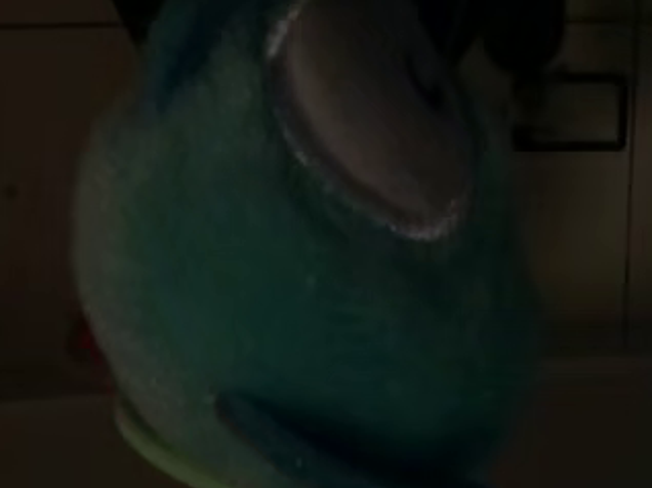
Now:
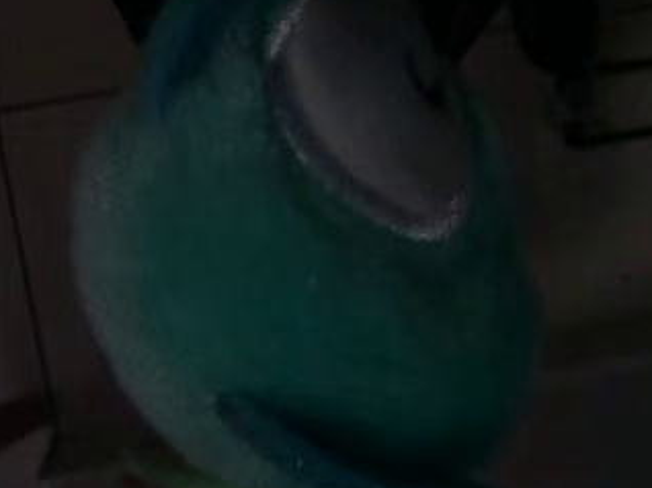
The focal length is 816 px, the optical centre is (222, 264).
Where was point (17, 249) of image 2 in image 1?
out of view
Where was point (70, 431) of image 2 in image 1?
out of view
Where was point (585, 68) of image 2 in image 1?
[542, 73]
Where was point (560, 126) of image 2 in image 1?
[509, 127]
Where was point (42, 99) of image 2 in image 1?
out of view
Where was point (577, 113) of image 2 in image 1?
[528, 117]
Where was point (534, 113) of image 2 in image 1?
[485, 111]
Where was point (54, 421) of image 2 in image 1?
out of view
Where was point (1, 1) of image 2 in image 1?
out of view
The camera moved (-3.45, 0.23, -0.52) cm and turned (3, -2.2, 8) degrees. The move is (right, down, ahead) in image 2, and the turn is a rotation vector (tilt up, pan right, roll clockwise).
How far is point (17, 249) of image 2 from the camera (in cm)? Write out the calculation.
Same point in image 1: out of view, so can't triangulate
Depth ≈ 64.3 cm
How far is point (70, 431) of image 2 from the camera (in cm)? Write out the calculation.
Same point in image 1: out of view, so can't triangulate
Depth ≈ 65.4 cm
